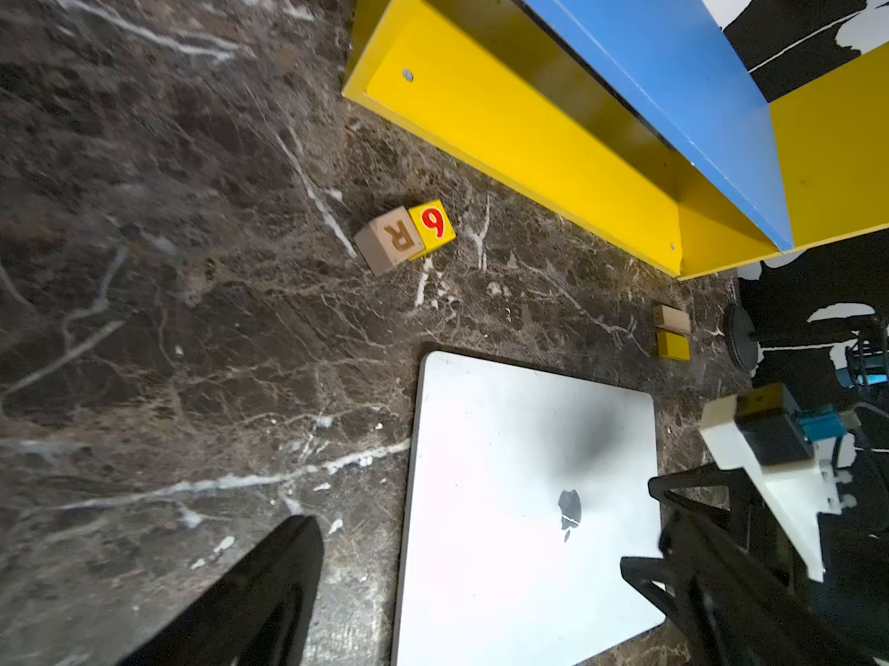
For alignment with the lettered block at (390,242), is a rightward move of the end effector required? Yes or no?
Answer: No.
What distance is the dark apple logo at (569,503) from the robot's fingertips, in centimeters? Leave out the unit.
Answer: 27
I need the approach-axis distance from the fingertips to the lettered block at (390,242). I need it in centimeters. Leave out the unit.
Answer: 18
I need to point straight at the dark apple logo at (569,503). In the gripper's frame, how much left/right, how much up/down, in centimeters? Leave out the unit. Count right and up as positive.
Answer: [7, -21]
